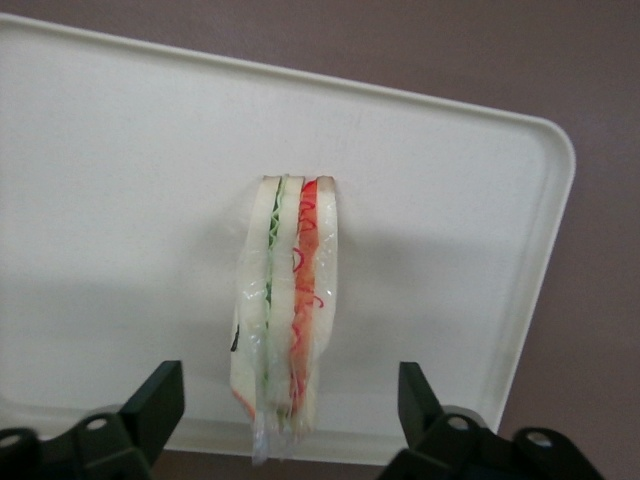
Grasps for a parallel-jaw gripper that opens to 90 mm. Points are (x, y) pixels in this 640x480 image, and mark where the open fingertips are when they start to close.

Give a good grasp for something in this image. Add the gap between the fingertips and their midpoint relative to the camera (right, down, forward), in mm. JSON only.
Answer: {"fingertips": [[215, 302], [348, 313]], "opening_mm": 72, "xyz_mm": [-21, 34, 210]}

